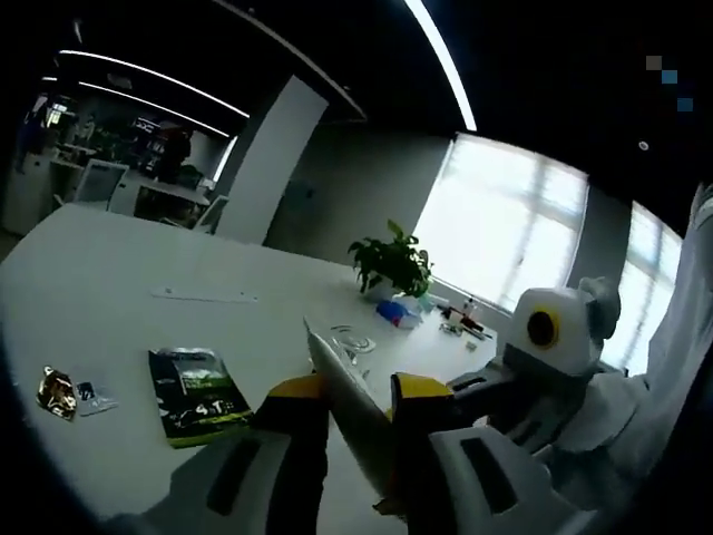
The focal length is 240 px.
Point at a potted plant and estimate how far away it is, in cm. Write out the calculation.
Pixel: (394, 266)
Edge pixels: (361, 285), (417, 249)
Span in the image = sqrt((417 - 361)**2 + (285 - 249)**2) = 67 px
Physical span ~ 30.2 cm
Distance = focal length * physical span / span in the image = 240 * 30.2 / 67 = 108.2 cm
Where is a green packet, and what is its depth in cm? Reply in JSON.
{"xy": [198, 398], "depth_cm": 20.0}
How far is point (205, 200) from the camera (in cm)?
213.7
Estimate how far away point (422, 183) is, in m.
2.676
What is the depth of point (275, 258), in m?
1.048
